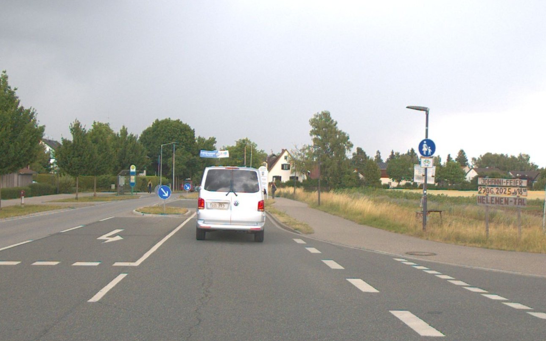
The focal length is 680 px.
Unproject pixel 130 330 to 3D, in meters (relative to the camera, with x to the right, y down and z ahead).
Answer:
(-1.49, 1.59, 7.07)

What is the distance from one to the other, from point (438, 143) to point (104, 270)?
14.1m

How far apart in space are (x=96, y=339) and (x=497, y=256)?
1213cm

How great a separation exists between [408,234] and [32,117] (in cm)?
2495

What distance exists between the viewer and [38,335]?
22.0 ft

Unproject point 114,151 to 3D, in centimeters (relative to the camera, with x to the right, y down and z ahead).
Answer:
(-1532, -175, 6579)

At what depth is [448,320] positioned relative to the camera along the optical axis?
7.92m

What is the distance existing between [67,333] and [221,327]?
1.60 meters

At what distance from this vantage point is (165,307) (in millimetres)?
8296

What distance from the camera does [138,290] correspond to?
9.73 m

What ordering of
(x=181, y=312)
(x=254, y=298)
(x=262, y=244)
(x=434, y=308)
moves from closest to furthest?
(x=181, y=312) → (x=434, y=308) → (x=254, y=298) → (x=262, y=244)

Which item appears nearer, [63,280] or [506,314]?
[506,314]

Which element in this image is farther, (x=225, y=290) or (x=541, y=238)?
(x=541, y=238)

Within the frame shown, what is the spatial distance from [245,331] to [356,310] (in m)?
1.77

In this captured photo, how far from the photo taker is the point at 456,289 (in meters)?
10.5

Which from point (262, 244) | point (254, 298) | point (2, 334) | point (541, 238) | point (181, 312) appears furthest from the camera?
point (541, 238)

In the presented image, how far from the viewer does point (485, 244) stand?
19.6m

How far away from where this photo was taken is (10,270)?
37.7 feet

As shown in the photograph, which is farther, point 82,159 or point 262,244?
point 82,159

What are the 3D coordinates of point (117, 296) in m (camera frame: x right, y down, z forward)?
(-2.08, 1.61, 9.07)

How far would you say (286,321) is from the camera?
24.9 feet

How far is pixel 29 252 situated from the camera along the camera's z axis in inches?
569

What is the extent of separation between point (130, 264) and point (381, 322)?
6.23 meters
